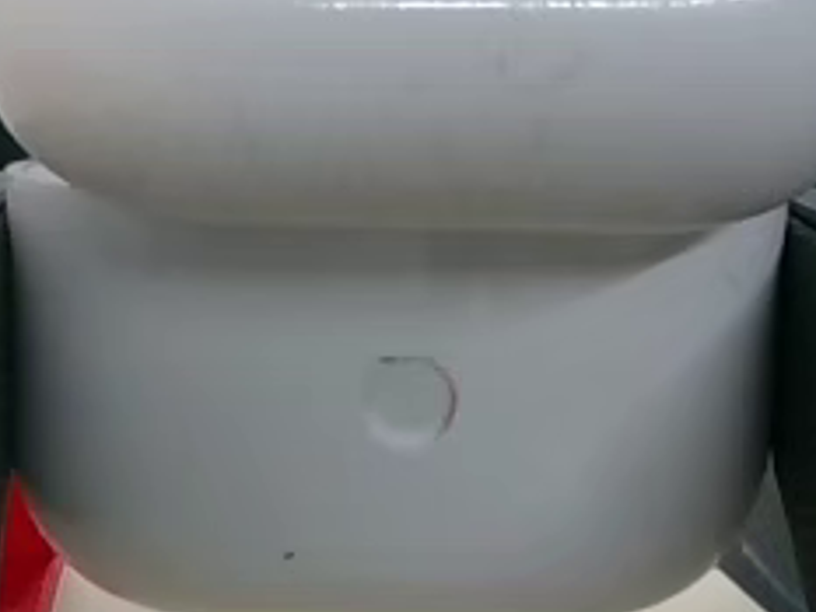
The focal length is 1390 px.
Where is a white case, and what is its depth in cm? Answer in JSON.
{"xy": [400, 396], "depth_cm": 8.6}
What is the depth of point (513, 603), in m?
0.090
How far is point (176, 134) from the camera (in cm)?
7.8
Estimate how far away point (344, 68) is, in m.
0.076
